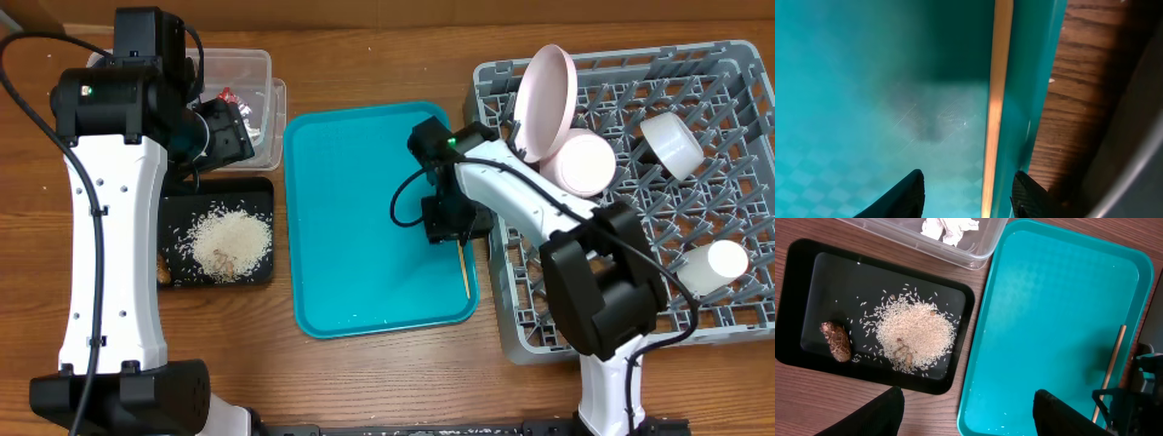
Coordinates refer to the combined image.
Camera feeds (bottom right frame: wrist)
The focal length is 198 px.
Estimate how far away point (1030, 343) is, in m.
0.370
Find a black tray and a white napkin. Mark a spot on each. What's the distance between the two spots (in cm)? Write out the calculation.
Black tray: pixel (817, 284), depth ≈ 31.1 cm
White napkin: pixel (947, 227), depth ≈ 29.1 cm
Difference in the image plane ≈ 22.7 cm
Depth difference = 31.1 − 29.1 = 2.0 cm
Distance = √(difference in the image plane² + depth difference²) = √(22.7² + 2.0²) = 22.8 cm
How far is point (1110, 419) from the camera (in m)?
0.304
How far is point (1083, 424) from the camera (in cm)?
6.1
